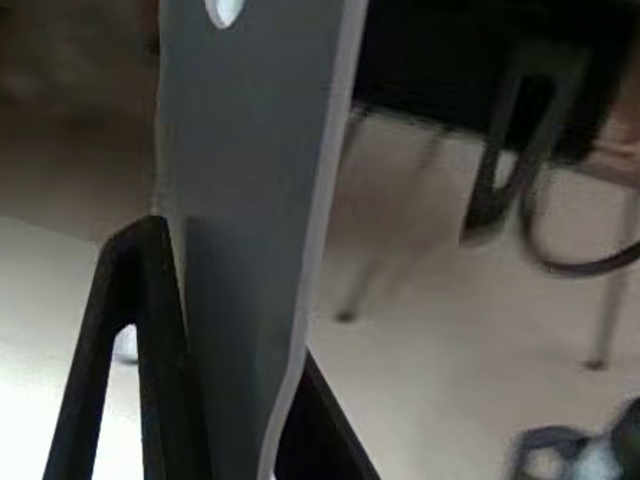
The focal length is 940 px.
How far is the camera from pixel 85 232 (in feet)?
5.301

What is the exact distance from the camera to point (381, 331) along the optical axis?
161.2 centimetres

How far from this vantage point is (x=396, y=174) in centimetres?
201.8

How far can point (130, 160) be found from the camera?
1.847 meters

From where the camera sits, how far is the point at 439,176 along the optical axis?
2095 mm

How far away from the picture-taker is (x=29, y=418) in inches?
48.41

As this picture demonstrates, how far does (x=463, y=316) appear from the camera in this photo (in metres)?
1.726

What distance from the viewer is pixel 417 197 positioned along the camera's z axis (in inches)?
77.82

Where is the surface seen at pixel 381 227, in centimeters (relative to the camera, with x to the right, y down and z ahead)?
(10.5, -2.0, 184.6)

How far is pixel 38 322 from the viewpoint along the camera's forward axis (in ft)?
4.547
